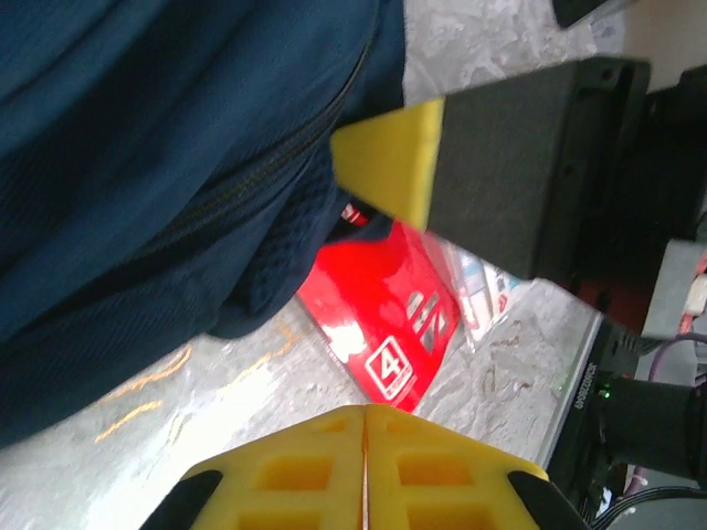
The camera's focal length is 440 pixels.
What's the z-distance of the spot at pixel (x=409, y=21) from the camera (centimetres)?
around 21.5 cm

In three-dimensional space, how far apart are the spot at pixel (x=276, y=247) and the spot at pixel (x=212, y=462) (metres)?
around 0.071 m

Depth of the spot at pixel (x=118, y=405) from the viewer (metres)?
around 0.119 m

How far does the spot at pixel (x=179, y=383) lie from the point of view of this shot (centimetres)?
around 13.1 cm

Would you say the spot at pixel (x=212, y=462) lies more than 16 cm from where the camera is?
no

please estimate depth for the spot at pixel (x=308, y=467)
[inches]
around 2.8 in

